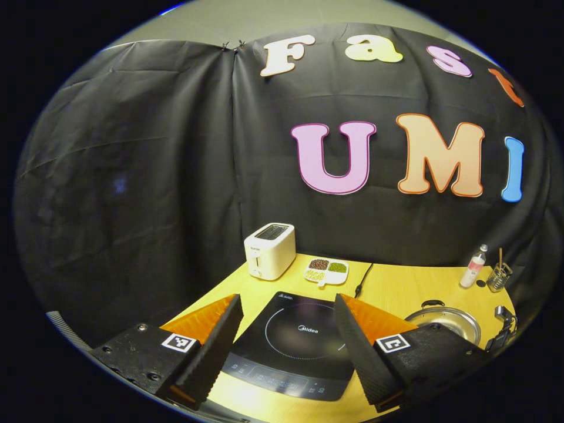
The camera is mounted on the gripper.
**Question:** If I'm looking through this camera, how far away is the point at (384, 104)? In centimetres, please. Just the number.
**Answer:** 45.9

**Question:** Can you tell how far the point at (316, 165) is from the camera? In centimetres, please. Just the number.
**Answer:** 63.4

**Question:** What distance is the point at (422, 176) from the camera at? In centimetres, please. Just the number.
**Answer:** 47.8

